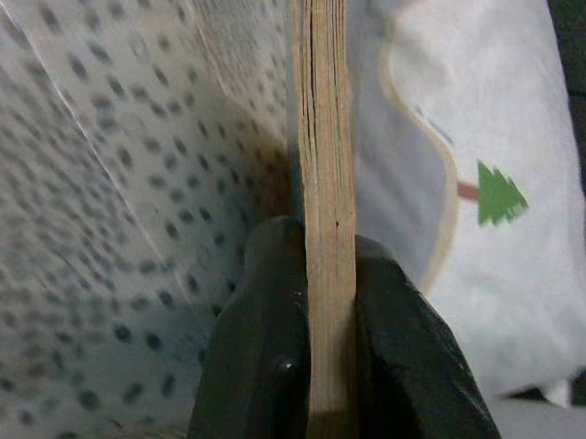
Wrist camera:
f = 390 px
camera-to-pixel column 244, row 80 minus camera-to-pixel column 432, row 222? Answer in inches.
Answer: Something like -1.6in.
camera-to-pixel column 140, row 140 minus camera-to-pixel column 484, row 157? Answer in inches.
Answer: Something like -4.0in.
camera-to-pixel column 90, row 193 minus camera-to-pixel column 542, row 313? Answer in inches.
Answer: Something like -5.1in.
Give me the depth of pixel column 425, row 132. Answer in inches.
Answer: 10.0in from the camera.
